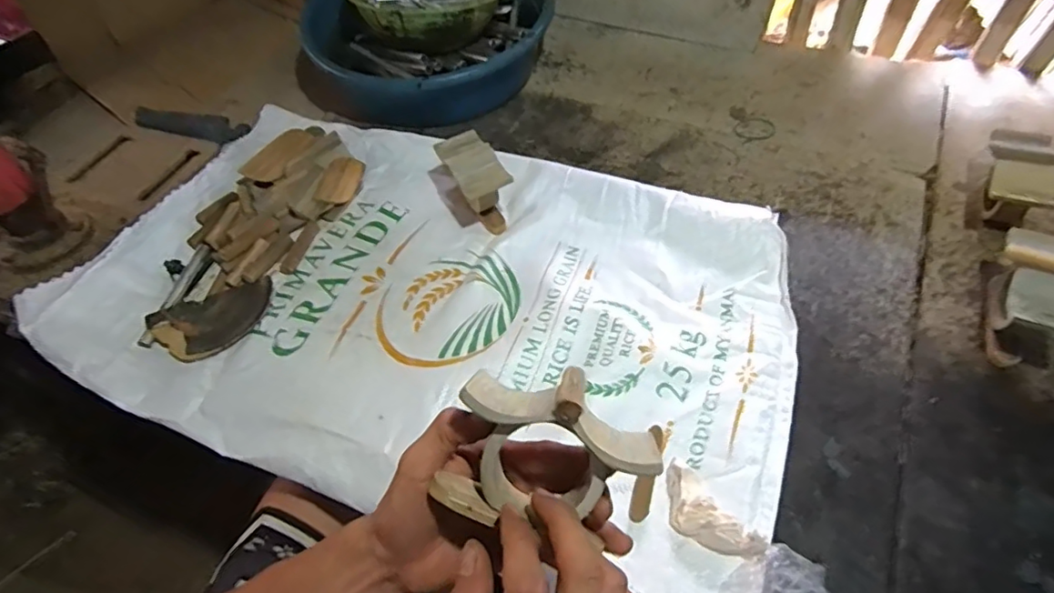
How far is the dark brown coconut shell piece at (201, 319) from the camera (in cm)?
59.1
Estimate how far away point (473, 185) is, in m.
0.62
